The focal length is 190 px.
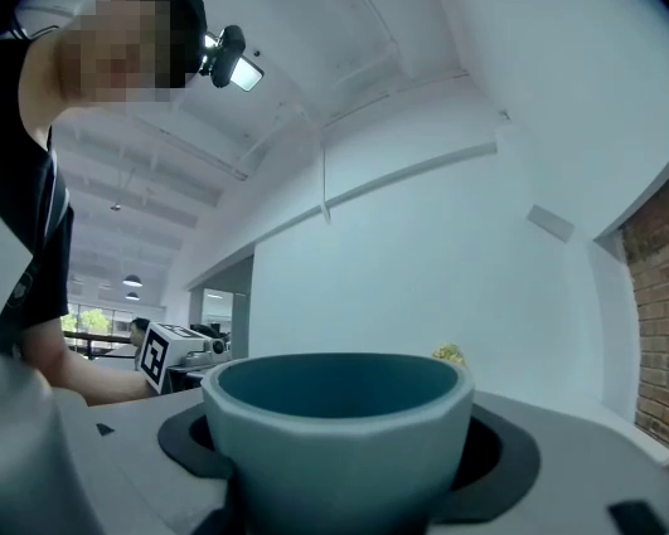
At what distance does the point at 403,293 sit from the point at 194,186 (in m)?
3.963

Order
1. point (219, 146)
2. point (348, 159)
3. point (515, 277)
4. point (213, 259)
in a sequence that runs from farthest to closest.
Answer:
point (213, 259) → point (219, 146) → point (348, 159) → point (515, 277)

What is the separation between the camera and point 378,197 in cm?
125.6

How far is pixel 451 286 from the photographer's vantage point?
2.814 ft

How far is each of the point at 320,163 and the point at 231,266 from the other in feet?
6.503

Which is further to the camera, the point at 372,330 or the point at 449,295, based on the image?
the point at 372,330

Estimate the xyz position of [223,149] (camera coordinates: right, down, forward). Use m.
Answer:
(-1.469, -1.587, 2.142)

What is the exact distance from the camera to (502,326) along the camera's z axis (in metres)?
0.669

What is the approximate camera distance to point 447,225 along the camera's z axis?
3.089 ft

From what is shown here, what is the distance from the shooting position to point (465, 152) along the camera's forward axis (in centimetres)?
92.9

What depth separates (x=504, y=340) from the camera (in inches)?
25.36

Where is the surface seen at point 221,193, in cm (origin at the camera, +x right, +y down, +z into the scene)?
(-218.3, -145.7, 329.6)

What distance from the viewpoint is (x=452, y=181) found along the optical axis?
97.8cm

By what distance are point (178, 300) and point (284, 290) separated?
5.276 meters

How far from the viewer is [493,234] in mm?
791

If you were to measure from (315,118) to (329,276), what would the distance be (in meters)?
1.647

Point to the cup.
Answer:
(334, 438)
